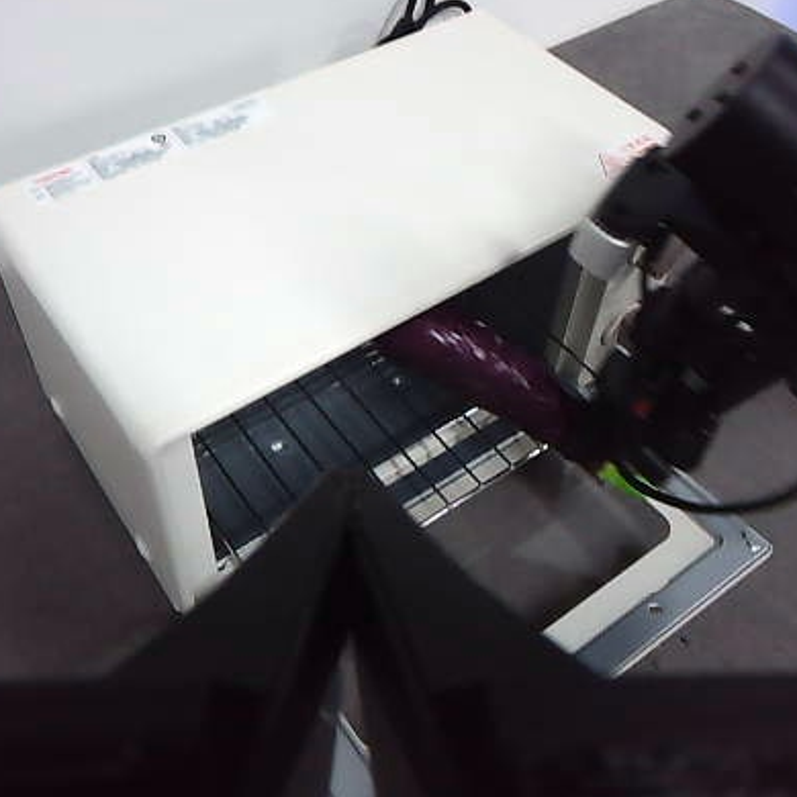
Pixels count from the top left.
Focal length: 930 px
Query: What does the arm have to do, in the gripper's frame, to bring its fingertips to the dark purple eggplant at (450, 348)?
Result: 53 millimeters to the right, then 116 millimeters down, then 343 millimeters forward
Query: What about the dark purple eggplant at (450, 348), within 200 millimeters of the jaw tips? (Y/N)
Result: N
